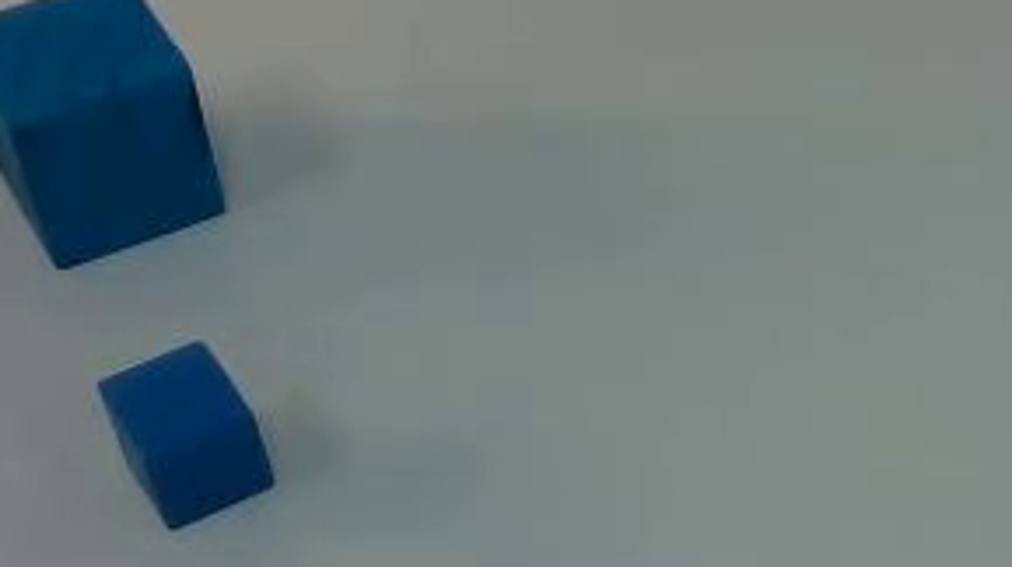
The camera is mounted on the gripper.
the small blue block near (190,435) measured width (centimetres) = 3.2
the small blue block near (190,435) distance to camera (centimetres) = 50.7
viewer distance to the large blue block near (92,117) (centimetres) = 54.9
